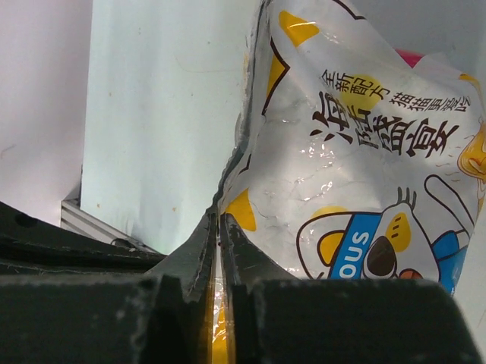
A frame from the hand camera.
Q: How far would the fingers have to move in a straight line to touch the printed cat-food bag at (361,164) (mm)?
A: 76 mm
